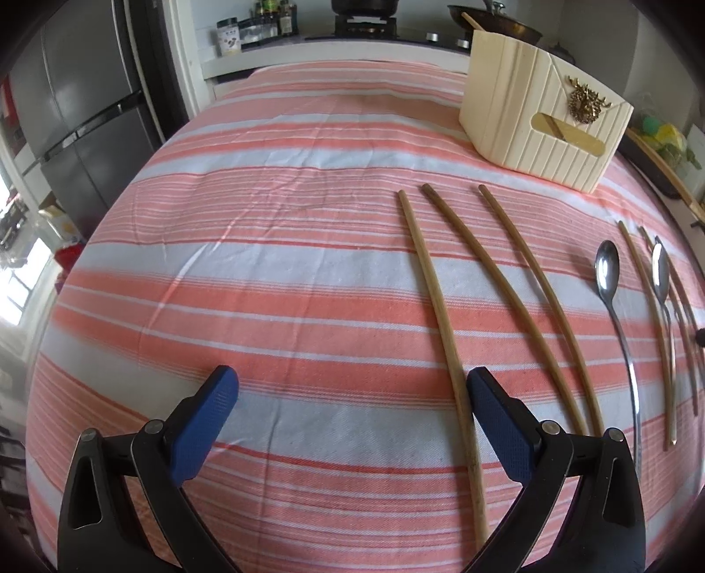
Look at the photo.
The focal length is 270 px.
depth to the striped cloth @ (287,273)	139 mm.
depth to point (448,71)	436 mm.
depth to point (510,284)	136 mm.
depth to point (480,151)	212 mm.
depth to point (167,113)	469 mm.
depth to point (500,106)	165 mm.
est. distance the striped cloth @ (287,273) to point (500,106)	219 mm.
